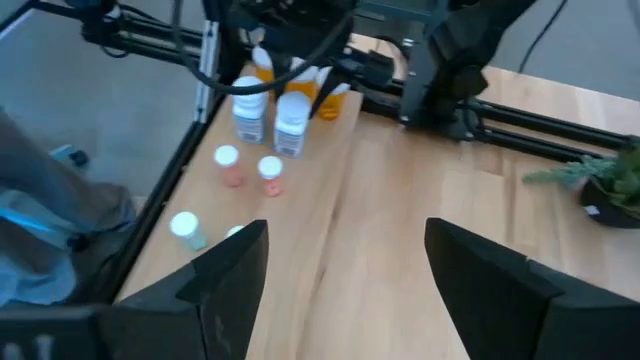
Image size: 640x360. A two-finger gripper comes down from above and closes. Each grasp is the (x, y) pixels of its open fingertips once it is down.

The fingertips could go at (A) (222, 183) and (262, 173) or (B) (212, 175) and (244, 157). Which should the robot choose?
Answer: B

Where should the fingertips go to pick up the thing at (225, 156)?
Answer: [[211, 174], [249, 162]]

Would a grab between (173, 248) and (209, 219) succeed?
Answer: Yes

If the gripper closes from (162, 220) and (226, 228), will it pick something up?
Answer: Yes

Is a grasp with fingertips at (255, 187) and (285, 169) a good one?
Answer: Yes

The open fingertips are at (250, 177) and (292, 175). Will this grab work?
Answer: Yes

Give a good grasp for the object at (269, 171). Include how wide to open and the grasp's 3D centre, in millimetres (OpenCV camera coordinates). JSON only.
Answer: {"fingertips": [[252, 181], [290, 176]], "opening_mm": 46, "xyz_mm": [-57, 3, 391]}

